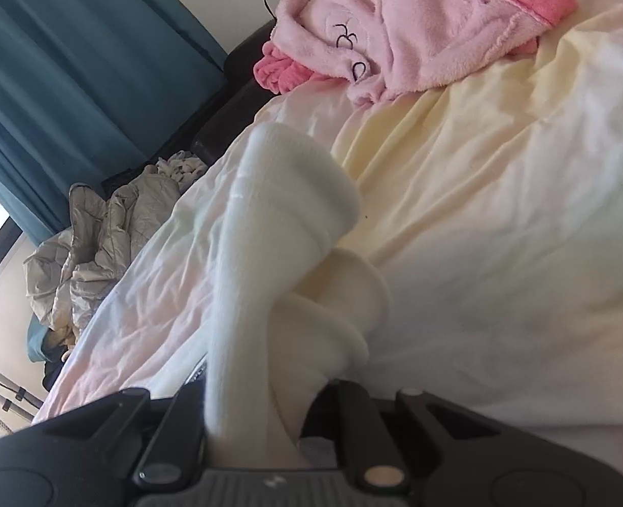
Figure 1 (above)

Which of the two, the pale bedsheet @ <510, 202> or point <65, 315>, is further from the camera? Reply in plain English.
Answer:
Point <65, 315> is more distant.
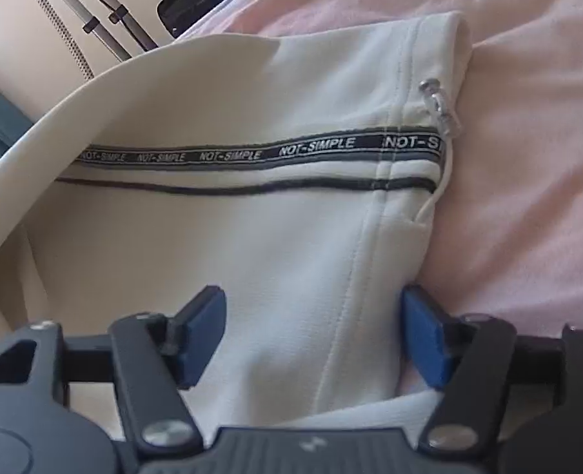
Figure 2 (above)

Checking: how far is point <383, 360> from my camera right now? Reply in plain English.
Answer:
Somewhere near 0.147 meters.
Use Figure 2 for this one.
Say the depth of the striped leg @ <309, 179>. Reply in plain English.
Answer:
The camera is 0.203 meters from the striped leg @ <309, 179>.
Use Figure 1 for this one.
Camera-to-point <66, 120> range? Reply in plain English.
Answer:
Estimated at 1.262 meters.
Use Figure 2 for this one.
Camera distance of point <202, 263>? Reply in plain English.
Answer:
Roughly 0.216 meters.
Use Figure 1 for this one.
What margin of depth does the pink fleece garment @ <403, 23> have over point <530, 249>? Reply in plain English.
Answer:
The pink fleece garment @ <403, 23> sits 0.170 meters further back.
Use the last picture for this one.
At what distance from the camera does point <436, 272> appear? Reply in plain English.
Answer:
It's about 0.155 meters away.
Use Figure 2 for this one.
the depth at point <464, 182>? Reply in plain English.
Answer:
Point <464, 182> sits about 0.165 meters away.
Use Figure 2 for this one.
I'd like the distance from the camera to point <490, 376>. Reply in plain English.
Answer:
That's 0.073 meters.
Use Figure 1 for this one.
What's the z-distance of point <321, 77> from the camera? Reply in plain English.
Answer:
I'd estimate 0.569 meters.
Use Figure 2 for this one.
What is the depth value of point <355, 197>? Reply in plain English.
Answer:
Roughly 0.183 meters.
